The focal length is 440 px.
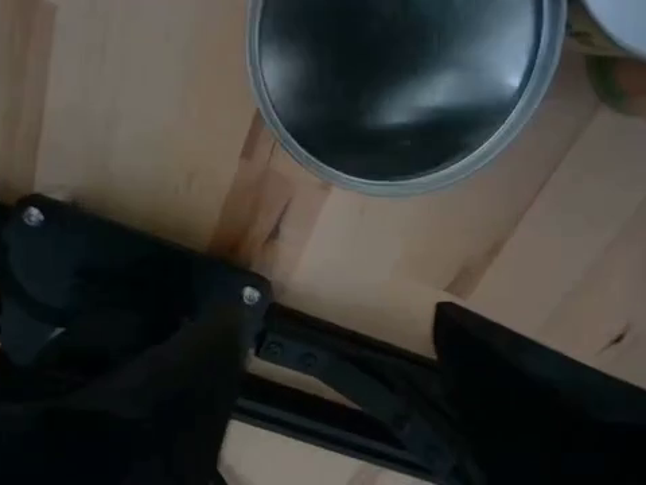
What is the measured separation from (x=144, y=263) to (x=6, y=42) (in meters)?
0.111

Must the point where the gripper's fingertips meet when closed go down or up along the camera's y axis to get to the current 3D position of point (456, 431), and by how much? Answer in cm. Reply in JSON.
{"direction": "down", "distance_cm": 7.2}

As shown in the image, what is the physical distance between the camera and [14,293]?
201 millimetres

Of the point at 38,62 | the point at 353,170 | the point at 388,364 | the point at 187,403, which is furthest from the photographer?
the point at 388,364

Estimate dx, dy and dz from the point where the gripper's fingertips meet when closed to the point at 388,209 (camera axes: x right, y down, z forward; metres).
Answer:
(0.027, -0.037, 0.110)

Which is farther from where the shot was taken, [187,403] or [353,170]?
[353,170]

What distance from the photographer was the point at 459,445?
210mm

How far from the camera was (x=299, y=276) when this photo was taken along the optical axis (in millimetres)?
235

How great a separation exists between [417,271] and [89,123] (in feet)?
0.584

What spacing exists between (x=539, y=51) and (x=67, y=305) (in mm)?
217

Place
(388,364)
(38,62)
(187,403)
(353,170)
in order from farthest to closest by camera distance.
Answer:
(388,364)
(38,62)
(353,170)
(187,403)

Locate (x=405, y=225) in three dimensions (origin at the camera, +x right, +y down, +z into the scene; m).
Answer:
(0.042, -0.008, 0.224)

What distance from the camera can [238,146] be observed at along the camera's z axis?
20.4 centimetres

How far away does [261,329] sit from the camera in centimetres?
22.5

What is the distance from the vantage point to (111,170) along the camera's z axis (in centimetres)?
20.6

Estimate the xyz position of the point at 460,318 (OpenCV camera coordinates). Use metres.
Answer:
(0.030, 0.016, 0.095)

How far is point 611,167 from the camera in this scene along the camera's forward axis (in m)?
0.215

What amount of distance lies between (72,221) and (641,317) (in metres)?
0.309

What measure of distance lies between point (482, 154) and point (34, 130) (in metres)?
0.195

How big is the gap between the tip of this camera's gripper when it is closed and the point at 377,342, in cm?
15.0

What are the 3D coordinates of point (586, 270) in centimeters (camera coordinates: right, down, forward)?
(14.2, 1.5, 23.9)

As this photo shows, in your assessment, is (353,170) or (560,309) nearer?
(353,170)

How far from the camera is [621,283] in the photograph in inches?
9.58

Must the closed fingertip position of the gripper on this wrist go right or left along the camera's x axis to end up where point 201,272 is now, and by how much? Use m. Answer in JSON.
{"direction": "left", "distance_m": 0.064}

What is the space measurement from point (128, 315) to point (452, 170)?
15.4 centimetres

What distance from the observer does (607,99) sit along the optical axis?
196 mm
